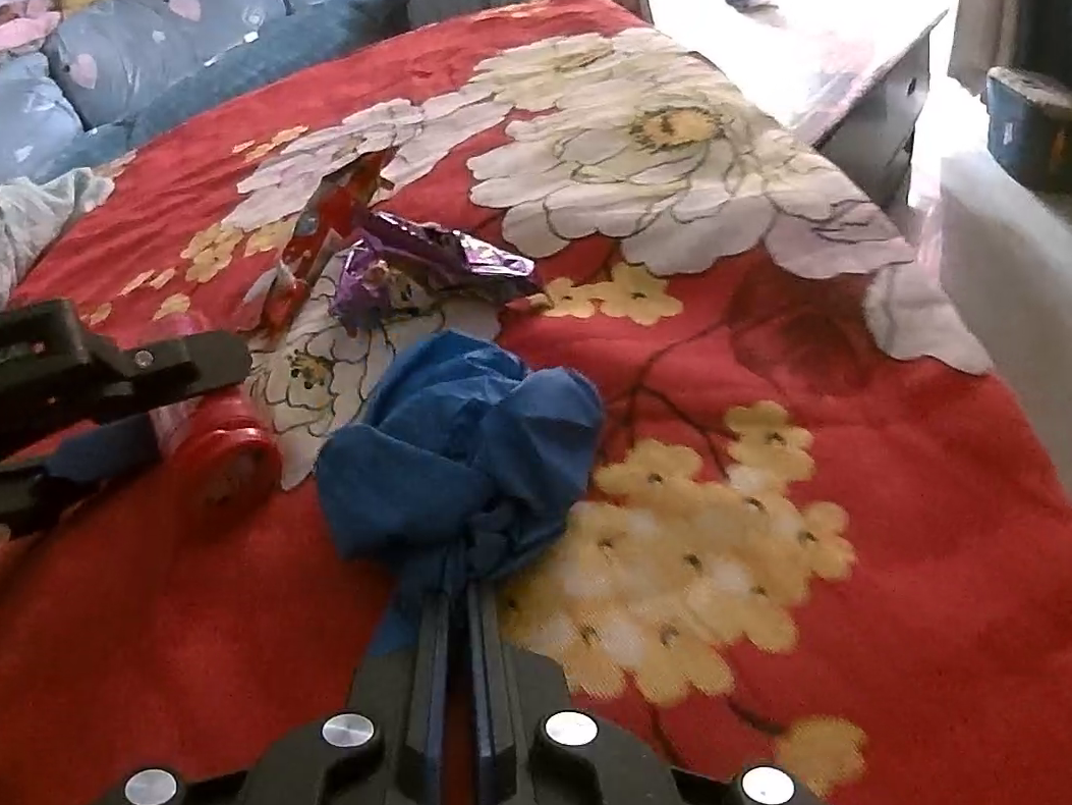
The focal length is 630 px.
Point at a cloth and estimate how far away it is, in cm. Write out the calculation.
Location: (462, 467)
Endpoints: (336, 545), (584, 378)
Span in the image = √((584 − 336)² + (545 − 378)²) = 299 px
Real span ≈ 6.5 cm
Distance from the camera = focal length × real span ÷ span in the image = 630 × 6.5 ÷ 299 = 13.7 cm
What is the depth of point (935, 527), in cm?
10.6
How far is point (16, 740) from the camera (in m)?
0.141
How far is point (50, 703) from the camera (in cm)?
14.7
